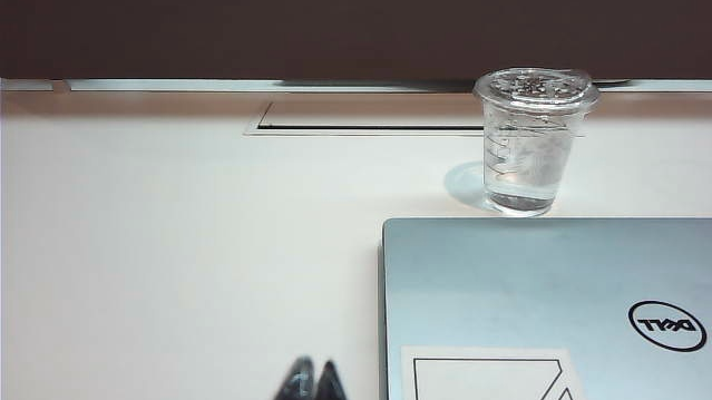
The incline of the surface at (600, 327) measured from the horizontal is 1°.
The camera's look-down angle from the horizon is 31°.
